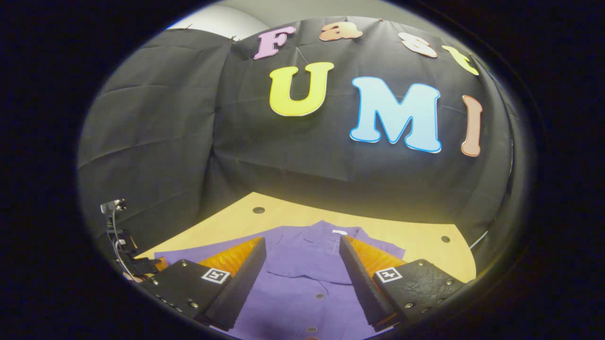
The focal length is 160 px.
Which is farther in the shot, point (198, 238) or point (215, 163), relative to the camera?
point (215, 163)

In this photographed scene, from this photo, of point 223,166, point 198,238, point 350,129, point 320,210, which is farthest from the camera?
point 223,166

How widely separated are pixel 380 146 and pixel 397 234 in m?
0.370

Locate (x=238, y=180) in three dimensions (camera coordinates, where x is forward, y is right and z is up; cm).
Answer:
(78.4, -35.8, -3.9)

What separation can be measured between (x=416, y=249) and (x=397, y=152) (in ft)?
1.275

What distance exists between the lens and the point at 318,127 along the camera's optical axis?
546 millimetres

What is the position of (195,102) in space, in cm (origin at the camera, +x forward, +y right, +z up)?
(58.7, -59.4, 44.9)

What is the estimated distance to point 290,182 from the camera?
66.1cm

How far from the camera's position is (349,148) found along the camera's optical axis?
52.4 cm

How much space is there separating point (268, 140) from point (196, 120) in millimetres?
472

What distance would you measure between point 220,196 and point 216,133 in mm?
451

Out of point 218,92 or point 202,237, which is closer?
point 202,237

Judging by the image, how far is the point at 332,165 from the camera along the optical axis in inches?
22.30

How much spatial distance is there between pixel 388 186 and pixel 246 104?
754 millimetres

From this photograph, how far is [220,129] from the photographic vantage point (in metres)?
0.735

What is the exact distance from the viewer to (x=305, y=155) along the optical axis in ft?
1.962

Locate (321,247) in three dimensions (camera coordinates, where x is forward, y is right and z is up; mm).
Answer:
(405, 55, -250)

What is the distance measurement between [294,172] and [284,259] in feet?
1.295

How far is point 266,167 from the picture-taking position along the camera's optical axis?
68.6 centimetres

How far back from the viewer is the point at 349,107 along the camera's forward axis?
19.02 inches

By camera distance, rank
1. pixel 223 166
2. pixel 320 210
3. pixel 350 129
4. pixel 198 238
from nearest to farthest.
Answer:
1. pixel 198 238
2. pixel 350 129
3. pixel 320 210
4. pixel 223 166

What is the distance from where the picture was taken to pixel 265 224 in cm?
50.6
